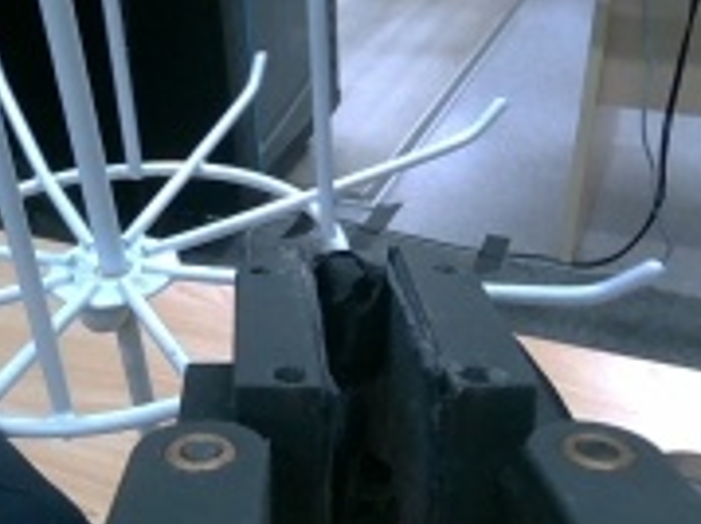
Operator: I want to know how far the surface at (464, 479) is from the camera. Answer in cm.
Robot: The z-distance from the camera to the surface at (464, 479) is 8.1 cm.
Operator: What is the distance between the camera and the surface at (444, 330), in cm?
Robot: The surface at (444, 330) appears at a camera distance of 8.9 cm.
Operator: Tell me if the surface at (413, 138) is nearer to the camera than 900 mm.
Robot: No.
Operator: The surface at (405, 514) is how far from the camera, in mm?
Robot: From the lens, the surface at (405, 514) is about 91 mm away.
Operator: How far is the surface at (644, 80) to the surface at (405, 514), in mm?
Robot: The surface at (644, 80) and the surface at (405, 514) are 1450 mm apart.
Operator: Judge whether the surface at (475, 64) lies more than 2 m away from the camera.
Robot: Yes.
